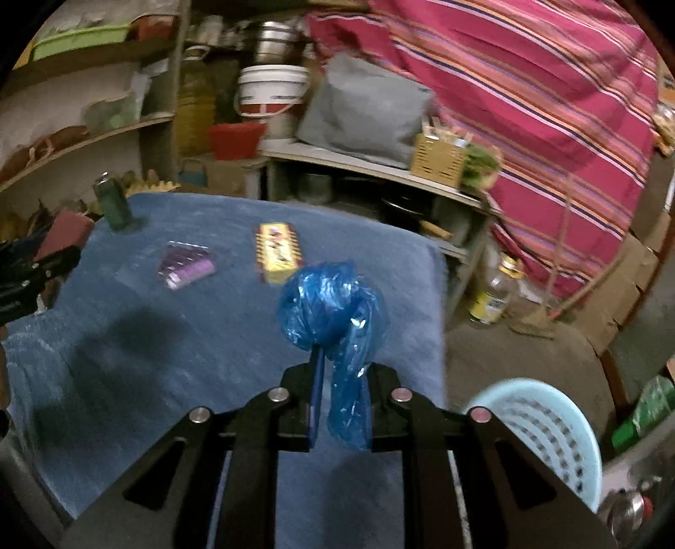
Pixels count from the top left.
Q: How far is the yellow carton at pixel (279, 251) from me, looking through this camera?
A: The camera sees the yellow carton at pixel (279, 251) at a depth of 356 mm.
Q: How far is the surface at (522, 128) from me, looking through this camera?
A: The camera sees the surface at (522, 128) at a depth of 764 mm.
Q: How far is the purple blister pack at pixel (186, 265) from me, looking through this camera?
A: The camera sees the purple blister pack at pixel (186, 265) at a depth of 329 mm.
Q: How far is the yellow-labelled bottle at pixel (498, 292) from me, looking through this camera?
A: The camera sees the yellow-labelled bottle at pixel (498, 292) at a depth of 964 mm.
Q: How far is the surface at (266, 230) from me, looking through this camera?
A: The camera sees the surface at (266, 230) at a depth of 396 mm.
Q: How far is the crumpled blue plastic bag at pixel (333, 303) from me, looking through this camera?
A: The camera sees the crumpled blue plastic bag at pixel (333, 303) at a depth of 103 mm.
